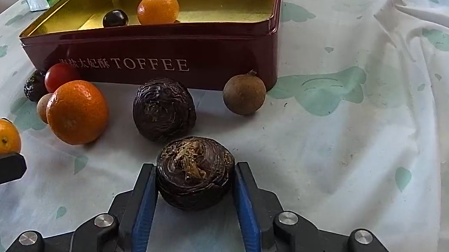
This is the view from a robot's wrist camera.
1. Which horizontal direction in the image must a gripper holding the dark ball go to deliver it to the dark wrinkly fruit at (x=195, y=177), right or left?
right
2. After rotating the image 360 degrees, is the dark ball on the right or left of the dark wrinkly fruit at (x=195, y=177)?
left
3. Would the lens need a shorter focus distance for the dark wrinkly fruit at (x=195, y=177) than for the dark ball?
yes
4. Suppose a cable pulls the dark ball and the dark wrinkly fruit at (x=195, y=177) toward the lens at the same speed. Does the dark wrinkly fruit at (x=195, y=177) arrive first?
yes
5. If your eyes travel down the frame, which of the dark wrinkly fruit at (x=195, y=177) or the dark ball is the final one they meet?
the dark wrinkly fruit
